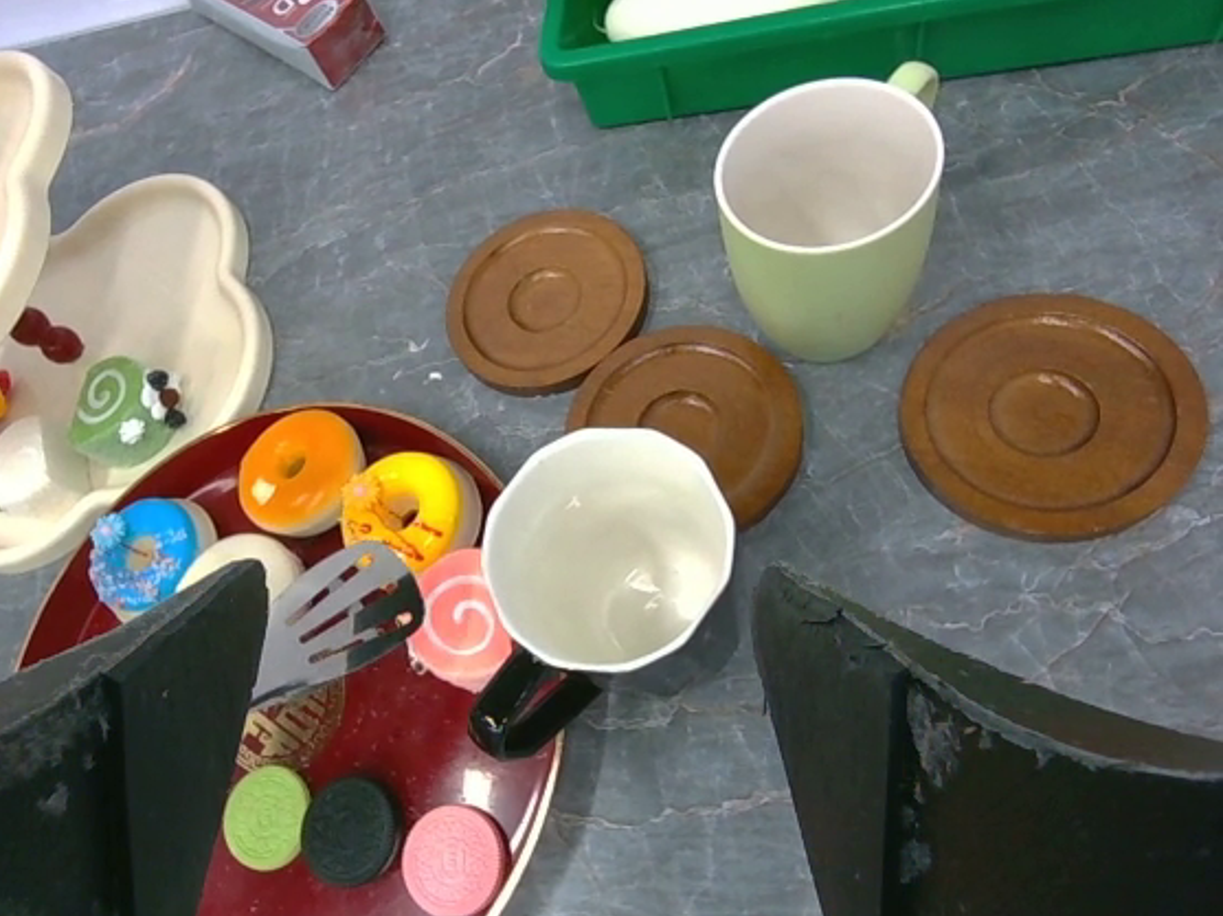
Q1. Starting your eye at the pale green mug in the image and moving it to the green sweet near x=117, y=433, does your gaze move right or left?
1) left 2) right
A1. 1

Q2. Someone meant to say 'the left one' of the pale green mug and the green sweet, as the camera sees them, but said 'the right one' by mistake. Which did they intend, the green sweet or the pale green mug?
1) the green sweet 2) the pale green mug
A2. 1

Q3. If only the right half of the picture were kept, would the blue donut be cropped out?
1) no 2) yes
A3. 2

Q4. In photo terms, if a rope tied to the blue donut is pulled leftwards, does the blue donut move away from the centre or toward the centre?
1) toward the centre 2) away from the centre
A4. 2

